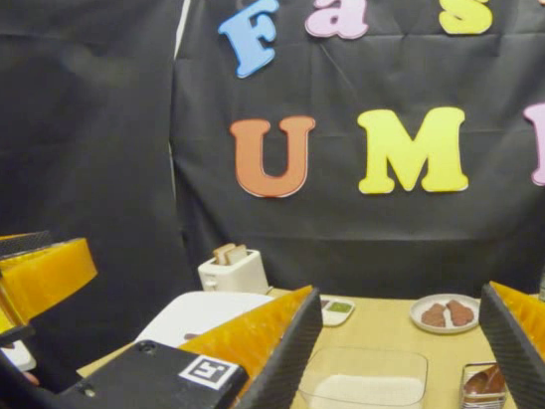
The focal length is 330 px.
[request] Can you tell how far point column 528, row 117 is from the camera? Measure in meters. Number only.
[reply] 0.731
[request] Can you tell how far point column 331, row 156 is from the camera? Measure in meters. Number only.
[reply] 1.043
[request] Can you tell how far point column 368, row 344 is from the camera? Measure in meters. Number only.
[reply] 0.681
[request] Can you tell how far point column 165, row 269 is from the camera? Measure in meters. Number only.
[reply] 1.177
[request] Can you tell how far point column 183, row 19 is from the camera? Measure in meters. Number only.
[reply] 1.088
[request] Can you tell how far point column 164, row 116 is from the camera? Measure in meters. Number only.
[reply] 1.124
